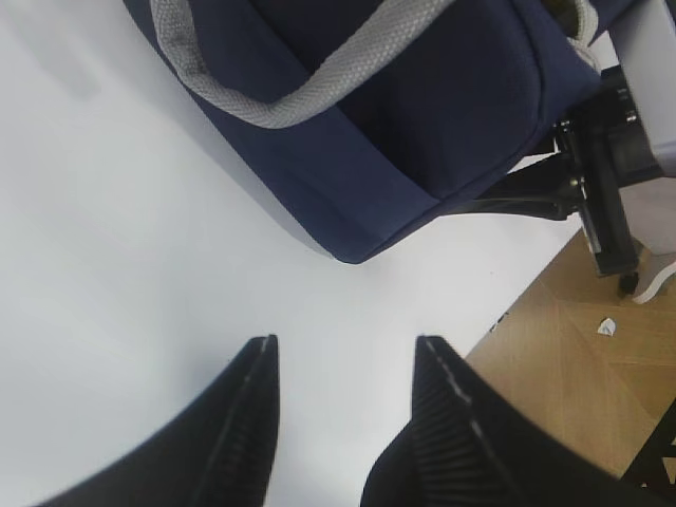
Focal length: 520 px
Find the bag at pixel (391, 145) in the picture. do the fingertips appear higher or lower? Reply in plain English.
In the picture, the fingertips appear lower than the bag at pixel (391, 145).
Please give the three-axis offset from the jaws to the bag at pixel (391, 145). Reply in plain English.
To get to the bag: 21 mm right, 29 mm up and 141 mm forward.
